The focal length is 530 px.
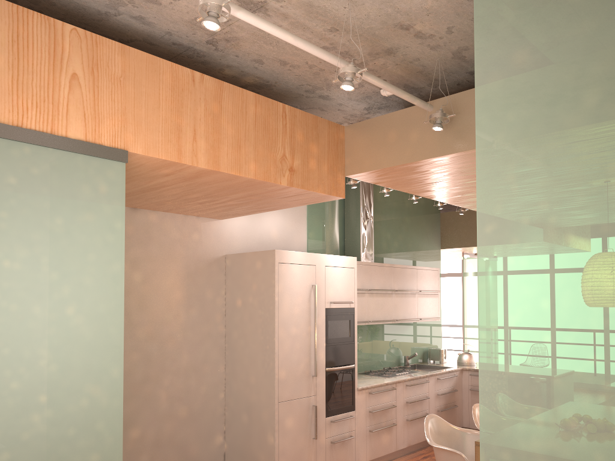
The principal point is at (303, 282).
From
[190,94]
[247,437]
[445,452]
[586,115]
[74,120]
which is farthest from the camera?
[247,437]

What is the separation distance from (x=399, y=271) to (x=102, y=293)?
464 centimetres

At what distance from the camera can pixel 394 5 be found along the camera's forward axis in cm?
284

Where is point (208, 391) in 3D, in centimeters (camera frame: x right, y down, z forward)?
(-92, 105, 508)

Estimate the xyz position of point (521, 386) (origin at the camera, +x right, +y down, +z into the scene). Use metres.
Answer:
(0.88, 0.42, 2.14)

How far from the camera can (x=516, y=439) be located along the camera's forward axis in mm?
2147

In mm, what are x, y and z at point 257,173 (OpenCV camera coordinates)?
(-306, -720, 3508)

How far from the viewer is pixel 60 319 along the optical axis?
2567 millimetres

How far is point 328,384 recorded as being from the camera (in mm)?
5260

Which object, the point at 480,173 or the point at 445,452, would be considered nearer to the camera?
the point at 480,173

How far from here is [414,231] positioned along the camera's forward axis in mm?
7780

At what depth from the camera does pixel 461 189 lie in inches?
184

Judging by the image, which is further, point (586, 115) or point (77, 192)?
point (77, 192)

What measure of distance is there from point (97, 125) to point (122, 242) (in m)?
0.61

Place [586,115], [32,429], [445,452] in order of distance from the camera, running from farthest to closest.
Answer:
[445,452] → [32,429] → [586,115]

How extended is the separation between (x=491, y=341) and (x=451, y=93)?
2.51m

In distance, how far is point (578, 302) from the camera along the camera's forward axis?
200 centimetres

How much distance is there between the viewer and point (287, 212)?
592 centimetres

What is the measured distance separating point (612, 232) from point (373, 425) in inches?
167

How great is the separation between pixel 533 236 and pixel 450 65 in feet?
6.32

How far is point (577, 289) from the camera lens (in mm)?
2002

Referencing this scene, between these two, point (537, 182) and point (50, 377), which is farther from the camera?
point (50, 377)

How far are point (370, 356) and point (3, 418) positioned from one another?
5088 mm
